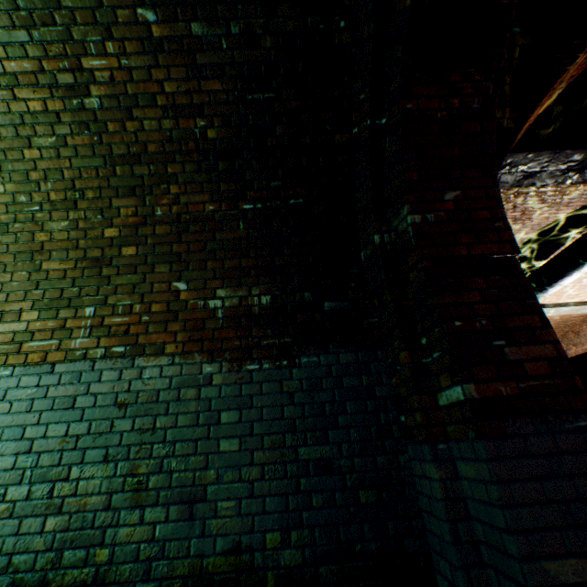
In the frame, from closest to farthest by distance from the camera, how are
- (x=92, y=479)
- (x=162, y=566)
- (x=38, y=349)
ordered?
1. (x=162, y=566)
2. (x=92, y=479)
3. (x=38, y=349)

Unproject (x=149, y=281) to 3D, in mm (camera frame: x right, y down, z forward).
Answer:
(-1285, -111, 2627)

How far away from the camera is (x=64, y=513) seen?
6.27 ft

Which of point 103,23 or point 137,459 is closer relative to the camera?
point 137,459

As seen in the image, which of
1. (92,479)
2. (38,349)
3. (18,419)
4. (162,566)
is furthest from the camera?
(38,349)

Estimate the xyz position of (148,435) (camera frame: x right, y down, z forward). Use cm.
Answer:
(-105, 102, 212)

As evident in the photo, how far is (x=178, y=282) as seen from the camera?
8.61 ft

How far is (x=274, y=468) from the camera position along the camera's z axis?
202 centimetres

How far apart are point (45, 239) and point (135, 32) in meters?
1.92

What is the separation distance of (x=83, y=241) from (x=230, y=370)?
1.84m

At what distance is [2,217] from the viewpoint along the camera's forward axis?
2701 mm

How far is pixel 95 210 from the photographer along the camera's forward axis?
107 inches

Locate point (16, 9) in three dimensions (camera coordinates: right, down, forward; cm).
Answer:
(-211, -216, 223)

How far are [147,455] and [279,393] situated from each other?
101 centimetres

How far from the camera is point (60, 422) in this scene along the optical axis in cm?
216

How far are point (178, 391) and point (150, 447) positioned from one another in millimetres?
402

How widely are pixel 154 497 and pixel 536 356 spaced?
2529mm

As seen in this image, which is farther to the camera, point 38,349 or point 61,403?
point 38,349

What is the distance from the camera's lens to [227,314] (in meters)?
2.52

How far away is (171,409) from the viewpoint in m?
2.19

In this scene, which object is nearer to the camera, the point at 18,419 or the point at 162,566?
the point at 162,566

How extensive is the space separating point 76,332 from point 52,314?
30 cm

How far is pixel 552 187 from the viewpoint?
4254 mm
